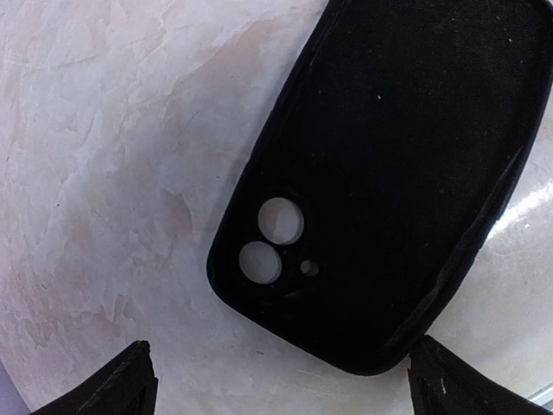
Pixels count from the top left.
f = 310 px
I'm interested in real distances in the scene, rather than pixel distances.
Distance between the spot at (311, 162) and the spot at (528, 245) please
No need to be exact. Reply in plain English.
Somewhere around 0.08 m.
Distance between the spot at (536, 202) and the spot at (418, 123) please
No need to be exact. Reply in plain English.
Somewhere around 0.05 m.
Distance between the spot at (485, 241) and the spot at (283, 358) please
No need to be exact. Reply in plain English.
Somewhere around 0.09 m.
Quick one: depth of the spot at (283, 358)? No need to be exact. Reply in plain English.
I'd estimate 0.11 m.
